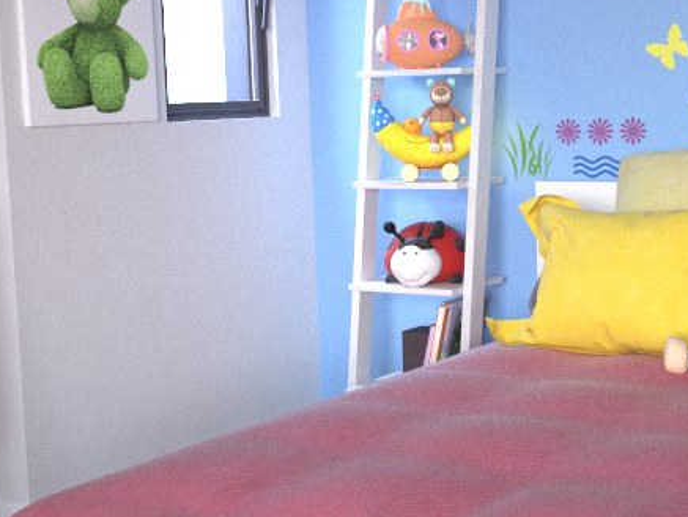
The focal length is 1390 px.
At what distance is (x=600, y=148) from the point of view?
12.4 ft

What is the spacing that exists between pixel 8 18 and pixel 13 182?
0.39 m

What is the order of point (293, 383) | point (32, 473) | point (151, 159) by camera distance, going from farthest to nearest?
point (293, 383) → point (151, 159) → point (32, 473)

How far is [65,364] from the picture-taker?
354 cm

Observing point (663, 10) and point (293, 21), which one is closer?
point (663, 10)

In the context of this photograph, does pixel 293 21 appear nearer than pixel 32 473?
No

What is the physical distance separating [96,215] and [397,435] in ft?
4.68

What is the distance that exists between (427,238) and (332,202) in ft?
2.04

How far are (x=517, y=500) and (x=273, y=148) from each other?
91.1 inches

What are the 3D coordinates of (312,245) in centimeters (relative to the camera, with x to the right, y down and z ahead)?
(-10, -4, 437)

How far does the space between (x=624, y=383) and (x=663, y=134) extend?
1.10m

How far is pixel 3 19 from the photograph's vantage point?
3.34 m

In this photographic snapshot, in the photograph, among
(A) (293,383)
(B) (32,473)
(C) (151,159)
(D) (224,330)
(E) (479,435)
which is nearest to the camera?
(E) (479,435)

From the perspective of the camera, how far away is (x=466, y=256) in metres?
3.75

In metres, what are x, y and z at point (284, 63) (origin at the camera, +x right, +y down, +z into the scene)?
(-0.18, -0.59, 4.22)

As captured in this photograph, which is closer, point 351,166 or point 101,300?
point 101,300

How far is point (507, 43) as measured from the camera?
12.8 ft

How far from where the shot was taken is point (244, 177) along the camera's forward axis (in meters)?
4.09

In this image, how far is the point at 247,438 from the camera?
2.50 metres

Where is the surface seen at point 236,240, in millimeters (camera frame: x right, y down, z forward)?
(-308, -53, 4070)

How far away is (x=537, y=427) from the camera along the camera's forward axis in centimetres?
242

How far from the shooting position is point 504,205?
156 inches

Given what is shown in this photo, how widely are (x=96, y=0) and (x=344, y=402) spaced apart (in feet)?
4.51
